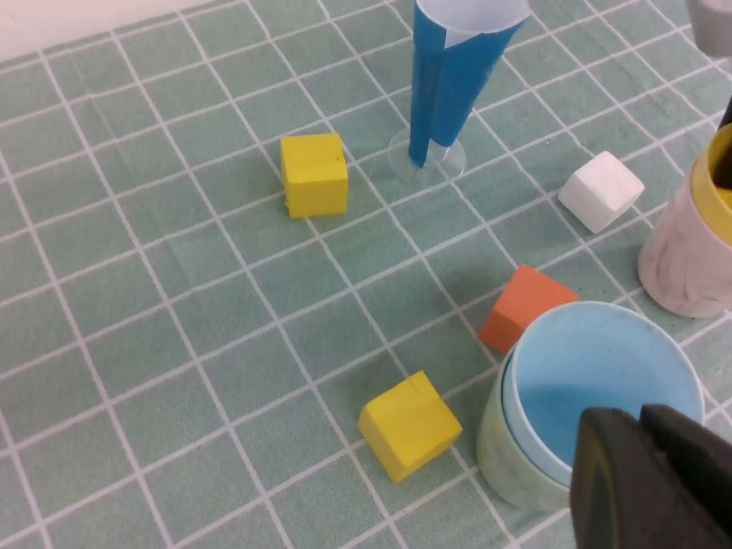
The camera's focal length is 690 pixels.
(1) Tell me the distance between the camera and the orange block at [530, 294].
Solution: 38.8 cm.
(2) need distance the white block at [601, 191] to the pink cup at [684, 263]
Solution: 7.8 cm.
(3) What distance separates the white block at [601, 191] from the camera?
Solution: 45.5 cm.
(4) In the real world, how wide is the white block at [601, 191]?
Solution: 4.3 cm.
(5) Given the yellow cup at [713, 200] and the light blue cup at [588, 353], return the one closer to the camera.
Solution: The light blue cup.
